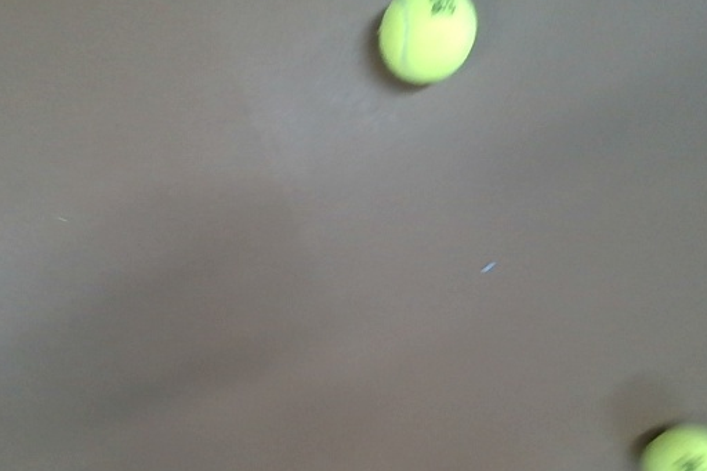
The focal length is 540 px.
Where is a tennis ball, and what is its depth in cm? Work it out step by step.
Pixel: (428, 26)
Endpoints: (379, 31), (475, 31)
Apparent span = 475 − 379 = 96 px
Actual span ≈ 6.8 cm
Distance from the camera = focal length × actual span ÷ apparent span = 540 × 6.8 ÷ 96 = 38.2 cm
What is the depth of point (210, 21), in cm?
40.6
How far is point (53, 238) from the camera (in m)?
0.439
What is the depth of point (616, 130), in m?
0.449
